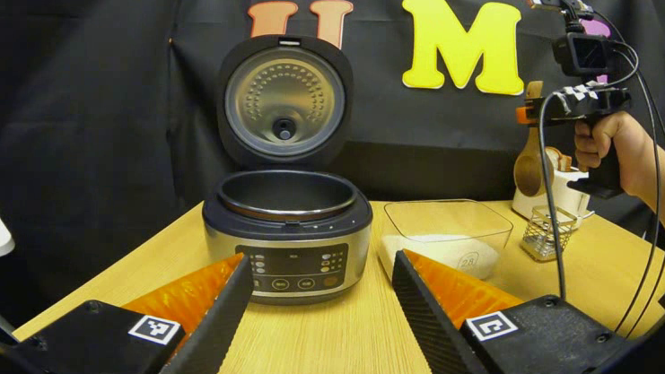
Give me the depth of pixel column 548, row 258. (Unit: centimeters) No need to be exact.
39 centimeters
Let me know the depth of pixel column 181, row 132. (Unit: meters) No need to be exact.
0.78 meters
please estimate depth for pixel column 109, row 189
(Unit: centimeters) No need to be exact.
64 centimeters
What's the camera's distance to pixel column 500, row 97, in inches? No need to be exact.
24 inches
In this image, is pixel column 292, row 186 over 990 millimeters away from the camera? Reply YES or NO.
NO
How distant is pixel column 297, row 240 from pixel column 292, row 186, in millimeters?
176 millimeters
